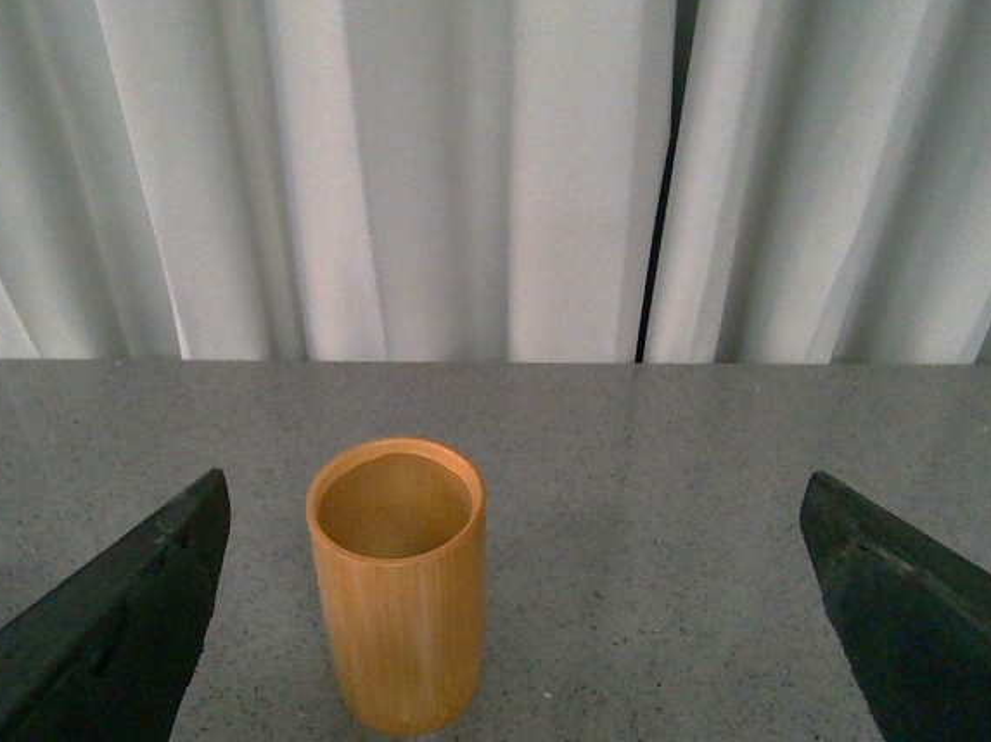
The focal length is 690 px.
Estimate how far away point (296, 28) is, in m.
0.500
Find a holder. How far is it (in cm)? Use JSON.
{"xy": [396, 585], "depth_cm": 28.1}
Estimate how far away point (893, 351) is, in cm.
66.3
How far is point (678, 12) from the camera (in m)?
0.531
